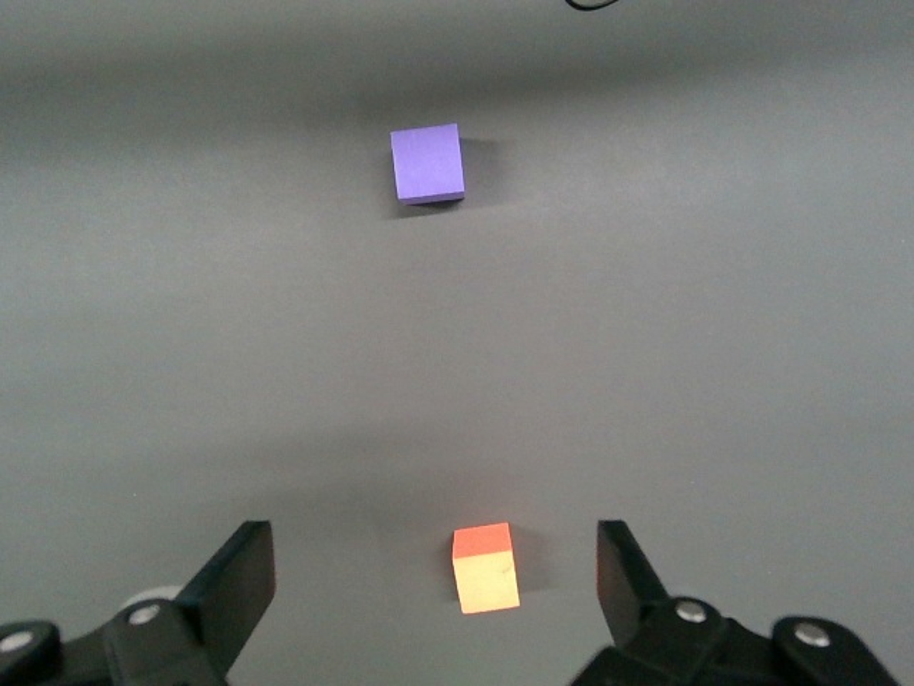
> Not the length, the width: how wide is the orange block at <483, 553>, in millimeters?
61
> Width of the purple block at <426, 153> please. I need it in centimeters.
6.2
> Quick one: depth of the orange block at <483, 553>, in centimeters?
55.6
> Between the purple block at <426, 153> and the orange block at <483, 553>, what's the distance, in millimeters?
392
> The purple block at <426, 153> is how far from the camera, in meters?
0.503
